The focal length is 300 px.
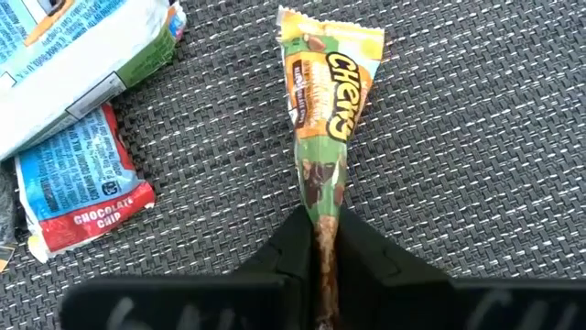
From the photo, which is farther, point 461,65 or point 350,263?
point 461,65

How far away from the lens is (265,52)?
115mm

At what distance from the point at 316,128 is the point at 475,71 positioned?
6.9 centimetres

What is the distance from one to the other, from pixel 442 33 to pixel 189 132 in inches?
4.11

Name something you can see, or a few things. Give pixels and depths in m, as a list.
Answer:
- green bar (322, 119): 0.095 m

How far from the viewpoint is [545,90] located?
110 millimetres

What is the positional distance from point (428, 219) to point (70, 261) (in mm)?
132

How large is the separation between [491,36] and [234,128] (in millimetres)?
105

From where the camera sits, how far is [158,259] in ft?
0.352

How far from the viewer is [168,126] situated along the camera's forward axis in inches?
4.43

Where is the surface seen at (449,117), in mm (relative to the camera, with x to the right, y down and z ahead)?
(57, -19, 110)

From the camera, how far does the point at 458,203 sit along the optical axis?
10.6 cm

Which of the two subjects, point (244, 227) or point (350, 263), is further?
point (244, 227)

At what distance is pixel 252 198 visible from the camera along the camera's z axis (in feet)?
0.356

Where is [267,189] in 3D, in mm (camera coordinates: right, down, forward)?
(-10, 8, 109)

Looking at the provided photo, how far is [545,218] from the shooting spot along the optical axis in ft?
0.345

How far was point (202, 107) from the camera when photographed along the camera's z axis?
0.113 m
